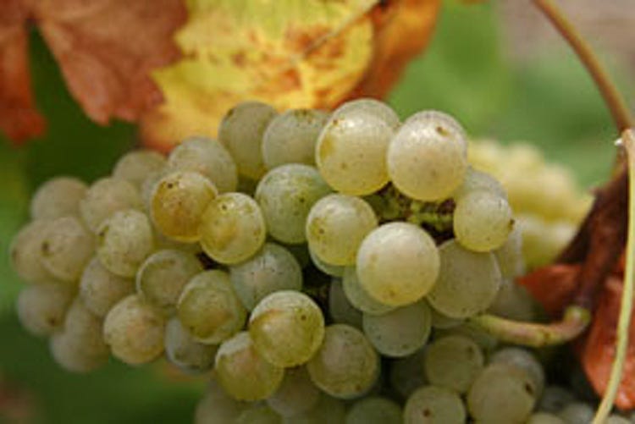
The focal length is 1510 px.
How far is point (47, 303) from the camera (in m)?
0.30
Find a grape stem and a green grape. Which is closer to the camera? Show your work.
Grape stem: pixel (536, 330), depth: about 28.2 cm
Green grape: pixel (427, 157), depth: about 24.9 cm
Depths: 24.9 < 28.2
Closer: green grape
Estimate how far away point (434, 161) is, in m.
0.25
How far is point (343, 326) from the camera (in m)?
0.27
